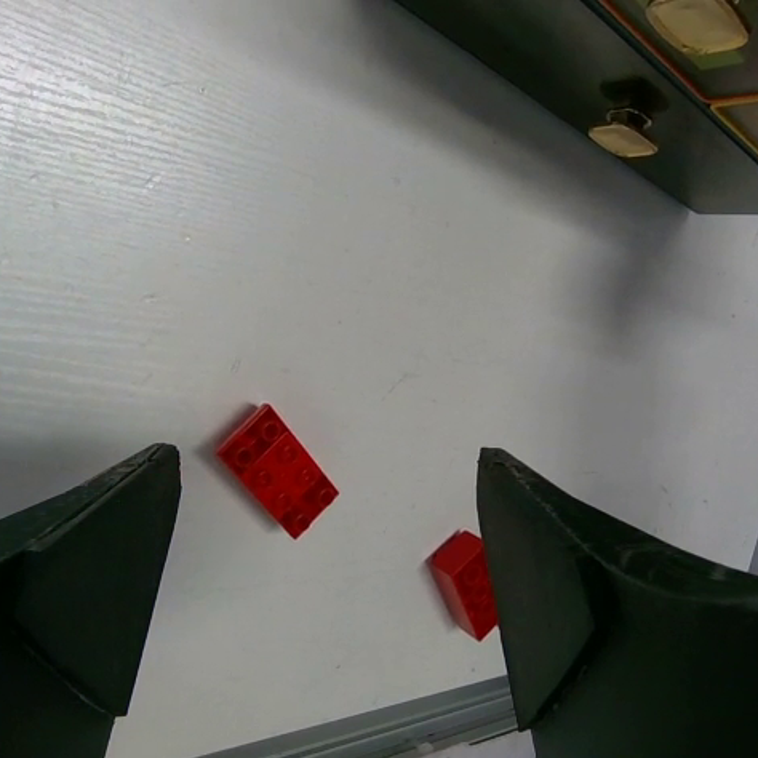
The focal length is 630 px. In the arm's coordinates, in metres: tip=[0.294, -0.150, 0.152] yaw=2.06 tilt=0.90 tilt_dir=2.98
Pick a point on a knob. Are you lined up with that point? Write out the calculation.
Knob: pixel (624, 136)
Spot straight below the gripper: (134, 373)
Offset right in the picture ≈ 0.240 m
Offset up in the picture ≈ 0.108 m
Picture right, in the arm's axes = (cos(yaw), sin(yaw)) = (cos(2.06), sin(2.06)) = (-0.470, 0.883)
Picture up, in the arm's axes = (-sin(yaw), cos(yaw)) = (-0.883, -0.470)
Move = offset right × picture right + offset up × picture up = 0.240 × (-0.470, 0.883) + 0.108 × (-0.883, -0.470) = (-0.208, 0.161) m
New position = tip + move = (0.294, -0.150) + (-0.208, 0.161) = (0.086, 0.011) m
Distance to move = √((-0.208)² + 0.161²) = 0.263 m
Lined up (within 0.02 m)? 0.263 ≥ 0.02, so no
